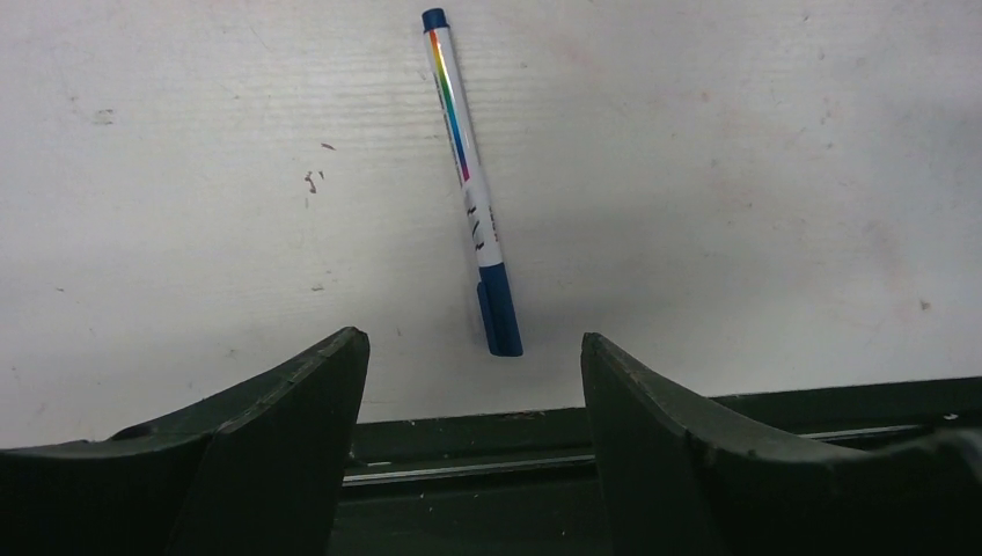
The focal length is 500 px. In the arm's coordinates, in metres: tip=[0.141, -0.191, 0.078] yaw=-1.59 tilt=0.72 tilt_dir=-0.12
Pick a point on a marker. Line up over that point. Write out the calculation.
Marker: at (492, 286)
Going straight down, the gripper lands at: (464, 296)
Gap right in the picture ≈ 0.012 m
Gap up in the picture ≈ 0.005 m
Picture right, in the arm's axes = (cos(yaw), sin(yaw)) = (cos(-1.59), sin(-1.59)) = (-0.019, -1.000)
Picture up, in the arm's axes = (-sin(yaw), cos(yaw)) = (1.000, -0.019)
Move = gap right * picture right + gap up * picture up = 0.012 * (-0.019, -1.000) + 0.005 * (1.000, -0.019) = (0.005, -0.012) m
Goal = tip + move = (0.141, -0.191) + (0.005, -0.012) = (0.146, -0.203) m
Distance to move = sqrt(0.005^2 + (-0.012)^2) = 0.013 m
Lined up before moving (within 0.02 m)? 0.013 < 0.02, so yes
